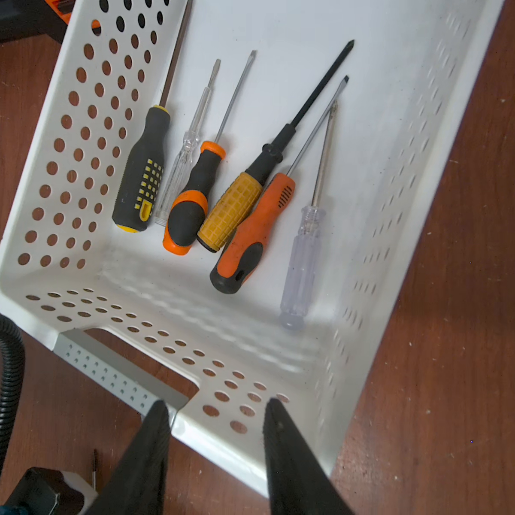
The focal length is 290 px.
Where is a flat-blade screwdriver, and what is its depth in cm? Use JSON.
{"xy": [145, 159], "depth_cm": 21.8}
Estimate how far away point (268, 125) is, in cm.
21.3
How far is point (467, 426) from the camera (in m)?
0.162
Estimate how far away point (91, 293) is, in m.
0.223
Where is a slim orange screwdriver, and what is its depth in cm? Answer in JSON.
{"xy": [239, 260], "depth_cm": 18.8}
